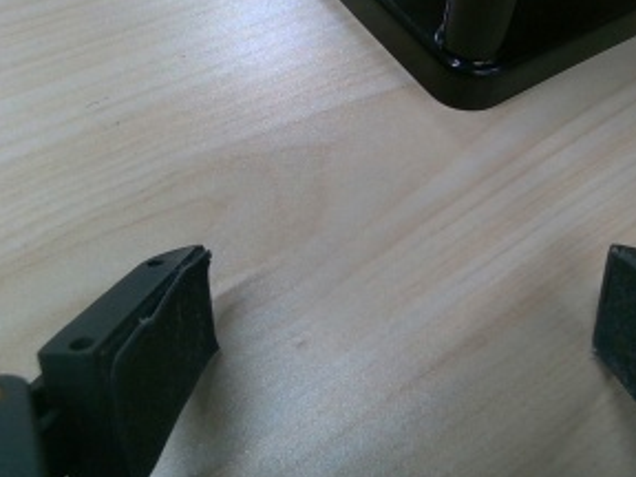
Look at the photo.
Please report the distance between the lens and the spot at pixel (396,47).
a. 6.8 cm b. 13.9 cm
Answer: b
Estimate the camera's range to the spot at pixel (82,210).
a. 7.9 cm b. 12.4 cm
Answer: b
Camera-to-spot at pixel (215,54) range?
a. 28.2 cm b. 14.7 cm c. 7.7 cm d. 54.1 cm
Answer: b
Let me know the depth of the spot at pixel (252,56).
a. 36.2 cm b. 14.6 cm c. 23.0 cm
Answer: b
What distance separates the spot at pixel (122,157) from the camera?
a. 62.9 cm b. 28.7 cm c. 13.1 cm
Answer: c
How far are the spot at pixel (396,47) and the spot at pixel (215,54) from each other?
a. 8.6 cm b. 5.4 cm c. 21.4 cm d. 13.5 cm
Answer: b
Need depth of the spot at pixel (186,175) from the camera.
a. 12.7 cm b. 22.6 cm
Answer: a
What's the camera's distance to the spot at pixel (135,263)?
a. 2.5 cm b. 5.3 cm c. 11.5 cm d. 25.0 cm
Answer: c
